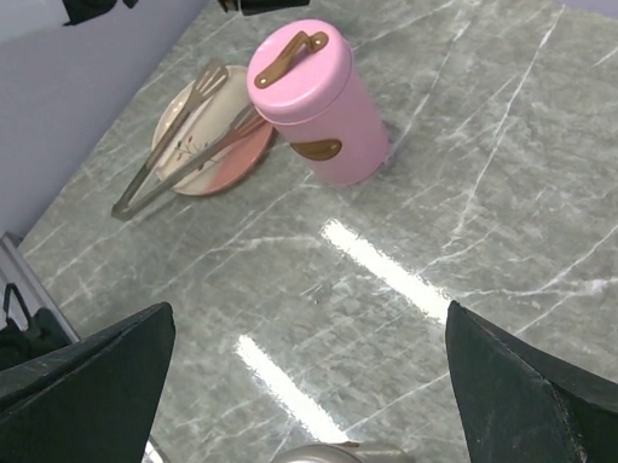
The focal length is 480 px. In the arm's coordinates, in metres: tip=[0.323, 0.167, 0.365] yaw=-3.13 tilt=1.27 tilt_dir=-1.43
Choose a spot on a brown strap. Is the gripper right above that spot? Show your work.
Brown strap: pixel (316, 41)
Going straight down, the gripper lands at: (463, 399)
Gap right in the picture ≈ -0.079 m
Gap up in the picture ≈ 0.315 m
Picture right, in the arm's axes = (cos(yaw), sin(yaw)) = (cos(-3.13), sin(-3.13)) = (-1.000, -0.012)
Picture up, in the arm's axes = (-sin(yaw), cos(yaw)) = (0.012, -1.000)
Move = gap right × picture right + gap up × picture up = -0.079 × (-1.000, -0.012) + 0.315 × (0.012, -1.000) = (0.083, -0.314) m
New position = tip + move = (0.323, 0.167) + (0.083, -0.314) = (0.406, -0.147) m
Distance to move = √(0.083² + (-0.314)²) = 0.325 m
Lined up (within 0.02 m)? 0.325 ≥ 0.02, so no
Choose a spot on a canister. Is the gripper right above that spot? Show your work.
Canister: pixel (307, 88)
Going straight down, the gripper lands at: (463, 399)
Gap right in the picture ≈ -0.089 m
Gap up in the picture ≈ 0.265 m
Picture right, in the arm's axes = (cos(yaw), sin(yaw)) = (cos(-3.13), sin(-3.13)) = (-1.000, -0.012)
Picture up, in the arm's axes = (-sin(yaw), cos(yaw)) = (0.012, -1.000)
Move = gap right × picture right + gap up × picture up = -0.089 × (-1.000, -0.012) + 0.265 × (0.012, -1.000) = (0.092, -0.264) m
New position = tip + move = (0.323, 0.167) + (0.092, -0.264) = (0.415, -0.097) m
Distance to move = √(0.092² + (-0.264)²) = 0.280 m
Lined up (within 0.02 m)? 0.280 ≥ 0.02, so no
